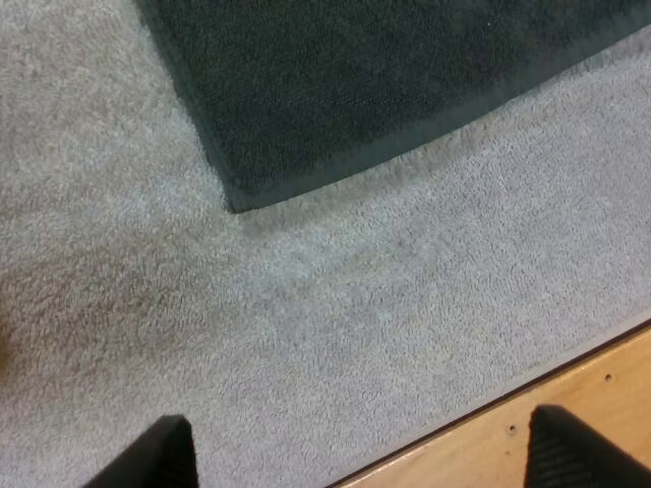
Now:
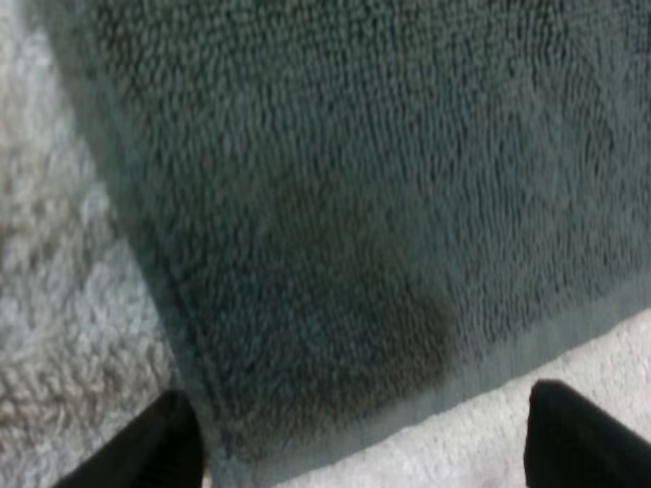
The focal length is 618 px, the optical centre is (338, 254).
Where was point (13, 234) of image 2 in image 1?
[116, 60]
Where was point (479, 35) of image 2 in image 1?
out of view
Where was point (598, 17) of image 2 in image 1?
out of view
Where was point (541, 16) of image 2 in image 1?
out of view
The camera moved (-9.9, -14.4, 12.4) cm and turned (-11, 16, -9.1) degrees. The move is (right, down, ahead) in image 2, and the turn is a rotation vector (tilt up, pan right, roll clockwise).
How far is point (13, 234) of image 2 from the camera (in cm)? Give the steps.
In image 1: (116, 60)
Lens distortion: small
With the camera's turn undone = (116, 60) rotated by (11, -16, 9.1) degrees = (-87, -185)
Disparity in y = -185 - 234 = -419 px
Pixels from centre = -185 - 254 = -439 px
Depth = (focal length · move down - pixels from centre · move ahead) / disparity = (618 · (-14.4) - (-439) · 12.4) / (-419) = (-8899.2 - (-5443.6)) / (-419) = -3455.6 / (-419) = 8.2 cm
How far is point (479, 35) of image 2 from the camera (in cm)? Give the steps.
In image 1: out of view, so can't triangulate
Depth by eye ≈ 11.2 cm
